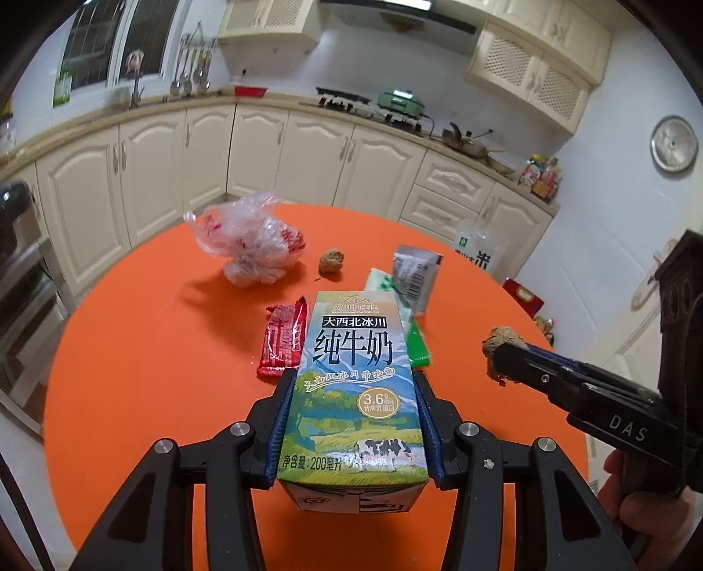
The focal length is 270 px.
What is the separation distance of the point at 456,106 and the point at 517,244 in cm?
98.6

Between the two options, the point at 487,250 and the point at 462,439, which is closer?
the point at 462,439

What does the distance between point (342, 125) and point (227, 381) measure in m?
1.461

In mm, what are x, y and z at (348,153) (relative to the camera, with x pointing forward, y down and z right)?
(1341, -807, -11)

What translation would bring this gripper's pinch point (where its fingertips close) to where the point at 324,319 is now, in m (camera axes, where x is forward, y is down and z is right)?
(0.005, -0.028, -0.012)

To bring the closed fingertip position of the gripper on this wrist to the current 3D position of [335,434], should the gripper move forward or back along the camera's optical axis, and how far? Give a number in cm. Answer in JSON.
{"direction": "back", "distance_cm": 4.6}

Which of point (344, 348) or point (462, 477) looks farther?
point (344, 348)

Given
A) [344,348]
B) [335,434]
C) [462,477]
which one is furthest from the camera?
[344,348]

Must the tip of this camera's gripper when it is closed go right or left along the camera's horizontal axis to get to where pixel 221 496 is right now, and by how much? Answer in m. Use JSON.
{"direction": "left", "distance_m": 0.030}

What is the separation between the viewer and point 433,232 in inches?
58.48

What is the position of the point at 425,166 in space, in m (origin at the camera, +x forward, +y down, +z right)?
(1.281, -0.713, 0.387)

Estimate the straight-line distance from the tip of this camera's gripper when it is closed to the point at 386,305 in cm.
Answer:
4.1

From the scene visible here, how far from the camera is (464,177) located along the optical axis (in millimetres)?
1253

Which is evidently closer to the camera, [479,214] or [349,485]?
[349,485]

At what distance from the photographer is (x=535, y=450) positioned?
0.062 metres

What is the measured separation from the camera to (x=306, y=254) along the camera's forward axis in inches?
12.72

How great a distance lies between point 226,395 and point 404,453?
0.144m

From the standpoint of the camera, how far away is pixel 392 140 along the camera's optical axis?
4.081ft

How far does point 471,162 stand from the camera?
3.931 feet

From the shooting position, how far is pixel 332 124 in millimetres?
1260

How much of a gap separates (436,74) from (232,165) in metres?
1.463

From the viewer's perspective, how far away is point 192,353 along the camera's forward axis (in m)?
0.190

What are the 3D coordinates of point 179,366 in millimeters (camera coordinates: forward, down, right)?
(179, 46, -128)

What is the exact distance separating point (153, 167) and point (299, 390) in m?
1.362

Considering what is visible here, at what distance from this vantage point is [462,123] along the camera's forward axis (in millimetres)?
1447

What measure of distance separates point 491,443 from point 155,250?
1.129 feet

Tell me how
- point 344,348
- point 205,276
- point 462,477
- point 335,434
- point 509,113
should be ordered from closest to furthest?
1. point 462,477
2. point 335,434
3. point 344,348
4. point 205,276
5. point 509,113
